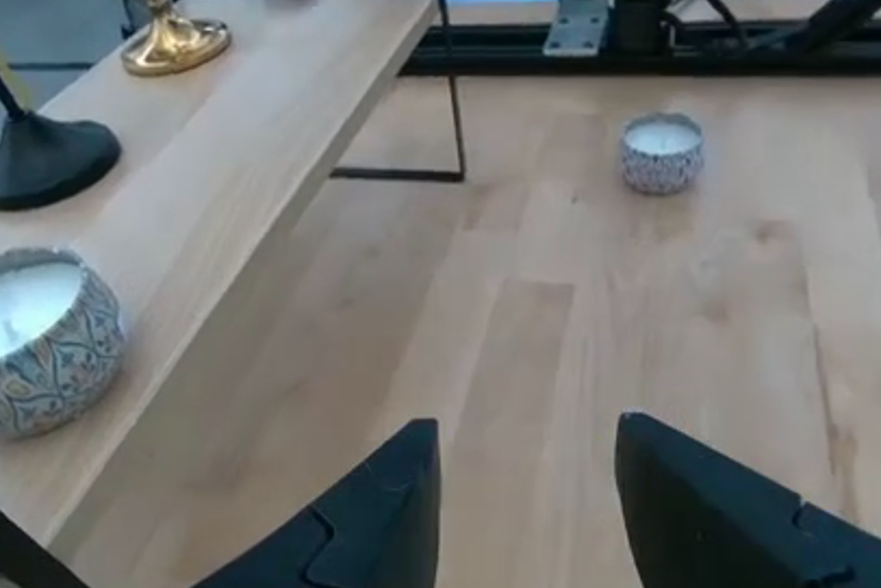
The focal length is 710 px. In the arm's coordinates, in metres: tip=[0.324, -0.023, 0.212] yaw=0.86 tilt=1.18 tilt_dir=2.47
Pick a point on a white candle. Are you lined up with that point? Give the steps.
White candle: at (14, 302)
Spot straight below the gripper: below the picture
Error right in the picture ≈ -0.156 m
Error up in the picture ≈ 0.099 m
Picture right, in the arm's axes = (cos(yaw), sin(yaw)) = (cos(0.86), sin(0.86)) = (0.652, 0.758)
Picture up, in the arm's axes = (-sin(yaw), cos(yaw)) = (-0.758, 0.652)
Move = error right × picture right + error up × picture up = -0.156 × (0.652, 0.758) + 0.099 × (-0.758, 0.652) = (-0.177, -0.054) m
Goal = tip + move = (0.324, -0.023) + (-0.177, -0.054) = (0.147, -0.077) m
Distance to move = √((-0.177)² + (-0.054)²) = 0.185 m
Lined up (within 0.02 m)? 0.185 ≥ 0.02, so no
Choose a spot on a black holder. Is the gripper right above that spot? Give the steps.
Black holder: at (53, 157)
Spot straight below the gripper: below the picture
Error right in the picture ≈ -0.207 m
Error up in the picture ≈ 0.225 m
Picture right, in the arm's axes = (cos(yaw), sin(yaw)) = (cos(0.86), sin(0.86)) = (0.652, 0.758)
Picture up, in the arm's axes = (-sin(yaw), cos(yaw)) = (-0.758, 0.652)
Move = error right × picture right + error up × picture up = -0.207 × (0.652, 0.758) + 0.225 × (-0.758, 0.652) = (-0.306, -0.010) m
Goal = tip + move = (0.324, -0.023) + (-0.306, -0.010) = (0.018, -0.033) m
Distance to move = √((-0.306)² + (-0.010)²) = 0.306 m
Lined up (within 0.02 m)? 0.306 ≥ 0.02, so no
